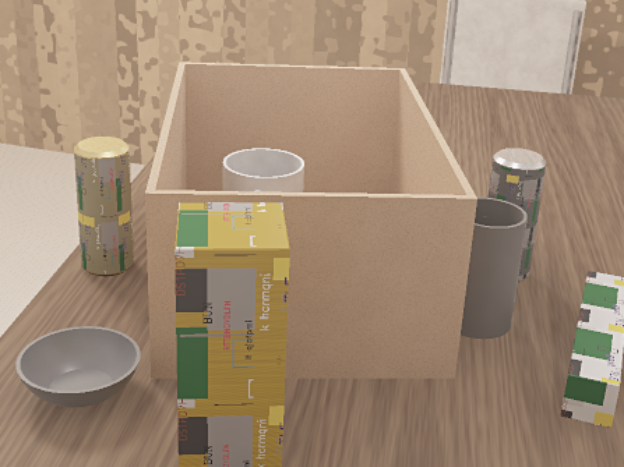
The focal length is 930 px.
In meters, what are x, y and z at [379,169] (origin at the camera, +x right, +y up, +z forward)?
(0.081, 0.078, 1.125)

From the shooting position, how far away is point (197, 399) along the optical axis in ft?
2.078

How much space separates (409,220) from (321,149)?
384 mm

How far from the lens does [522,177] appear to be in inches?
36.06

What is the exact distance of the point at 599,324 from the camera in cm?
82.3

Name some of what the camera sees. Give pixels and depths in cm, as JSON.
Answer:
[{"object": "box", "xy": [598, 350], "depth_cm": 78.3}, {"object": "bowl", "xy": [78, 365], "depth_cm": 79.5}, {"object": "can", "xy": [104, 205], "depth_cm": 91.2}]

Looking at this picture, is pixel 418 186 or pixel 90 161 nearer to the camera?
pixel 90 161

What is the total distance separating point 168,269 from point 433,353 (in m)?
0.236

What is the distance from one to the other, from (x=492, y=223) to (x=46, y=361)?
0.423 metres

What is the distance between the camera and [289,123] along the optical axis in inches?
43.02

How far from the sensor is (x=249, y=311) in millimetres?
608

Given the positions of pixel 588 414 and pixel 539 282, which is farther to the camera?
pixel 539 282

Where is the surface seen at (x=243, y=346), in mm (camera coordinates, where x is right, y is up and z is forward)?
(-45, -74, 619)

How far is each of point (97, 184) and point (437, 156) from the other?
32.7 cm

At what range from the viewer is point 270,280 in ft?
1.966

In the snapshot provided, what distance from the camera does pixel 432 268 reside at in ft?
2.501

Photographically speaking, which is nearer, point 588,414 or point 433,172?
point 588,414

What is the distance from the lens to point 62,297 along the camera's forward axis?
2.978 feet
